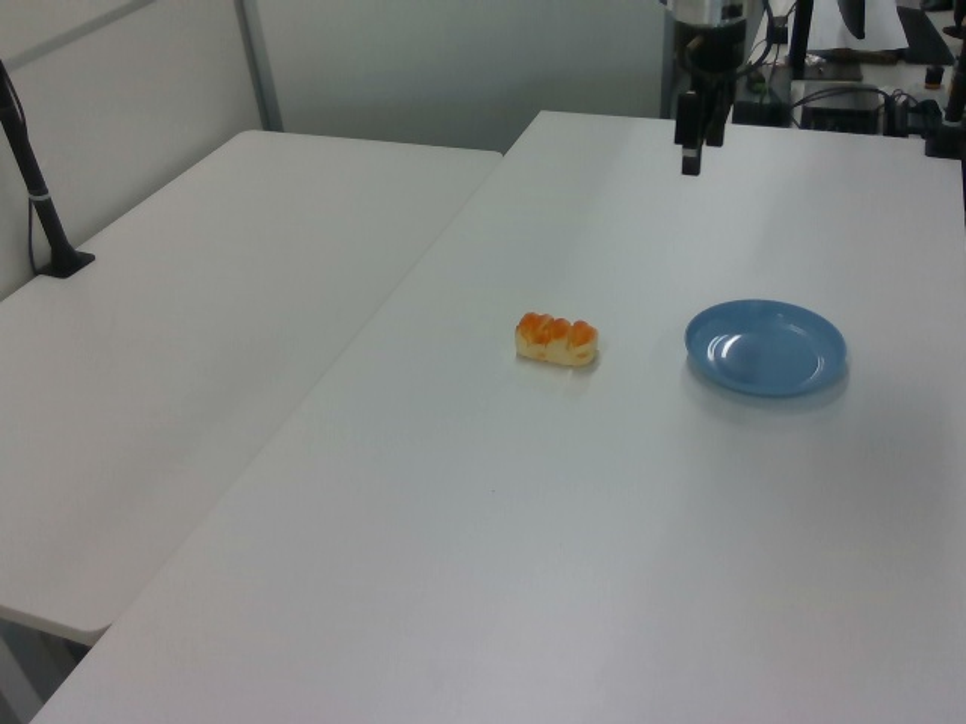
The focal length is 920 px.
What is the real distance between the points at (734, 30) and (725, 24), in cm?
1.2
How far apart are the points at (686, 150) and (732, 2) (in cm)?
16.6
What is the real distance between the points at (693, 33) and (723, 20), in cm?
3.7
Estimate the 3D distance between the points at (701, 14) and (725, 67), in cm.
6.7
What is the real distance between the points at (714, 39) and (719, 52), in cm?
1.4
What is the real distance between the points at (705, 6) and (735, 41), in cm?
5.8
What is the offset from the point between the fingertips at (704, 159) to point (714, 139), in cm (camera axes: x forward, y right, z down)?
2.6, 1.9, -3.0
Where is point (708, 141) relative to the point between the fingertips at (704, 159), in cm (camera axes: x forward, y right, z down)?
3.1, 1.3, -3.0
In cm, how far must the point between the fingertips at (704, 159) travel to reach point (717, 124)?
5.2
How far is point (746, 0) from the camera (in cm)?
98.6
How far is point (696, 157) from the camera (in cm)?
107.0
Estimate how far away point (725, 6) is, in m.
0.98
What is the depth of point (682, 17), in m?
1.00
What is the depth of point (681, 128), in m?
1.04
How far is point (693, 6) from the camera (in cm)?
98.7
